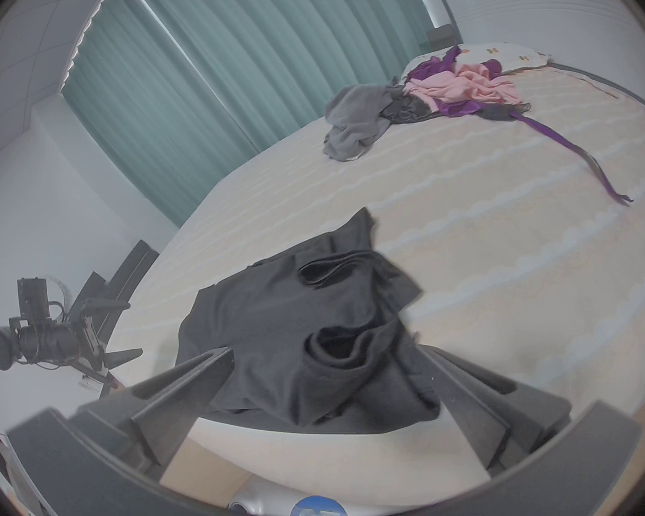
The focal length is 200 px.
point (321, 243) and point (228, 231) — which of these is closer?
point (321, 243)

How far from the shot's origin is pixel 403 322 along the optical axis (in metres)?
0.14

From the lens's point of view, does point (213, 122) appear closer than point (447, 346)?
No

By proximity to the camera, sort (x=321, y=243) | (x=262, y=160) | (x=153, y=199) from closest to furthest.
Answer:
(x=321, y=243) < (x=262, y=160) < (x=153, y=199)

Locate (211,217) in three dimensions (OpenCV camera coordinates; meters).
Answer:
(-0.427, -0.154, 0.690)

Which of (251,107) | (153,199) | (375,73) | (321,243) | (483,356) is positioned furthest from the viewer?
(153,199)

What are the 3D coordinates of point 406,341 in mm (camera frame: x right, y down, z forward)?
(59, 59, 127)

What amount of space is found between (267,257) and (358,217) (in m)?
0.15

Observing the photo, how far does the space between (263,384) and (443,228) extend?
0.21 meters

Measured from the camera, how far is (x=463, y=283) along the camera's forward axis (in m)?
0.14

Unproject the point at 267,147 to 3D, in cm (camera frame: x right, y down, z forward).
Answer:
(-47.9, -96.1, 154.6)

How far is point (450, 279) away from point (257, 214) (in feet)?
1.35

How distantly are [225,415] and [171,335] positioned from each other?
24.7cm

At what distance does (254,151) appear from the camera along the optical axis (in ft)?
5.16

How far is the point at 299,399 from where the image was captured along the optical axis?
124 millimetres

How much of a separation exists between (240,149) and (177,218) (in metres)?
1.37

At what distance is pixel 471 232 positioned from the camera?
15.6 cm

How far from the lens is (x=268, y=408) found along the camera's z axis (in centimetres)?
12.5

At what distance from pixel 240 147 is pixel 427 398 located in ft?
6.44

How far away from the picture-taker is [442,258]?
158 millimetres

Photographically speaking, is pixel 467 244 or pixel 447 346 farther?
pixel 467 244

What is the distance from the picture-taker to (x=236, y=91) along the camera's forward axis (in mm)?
1171

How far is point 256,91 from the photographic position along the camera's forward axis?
1.19 m
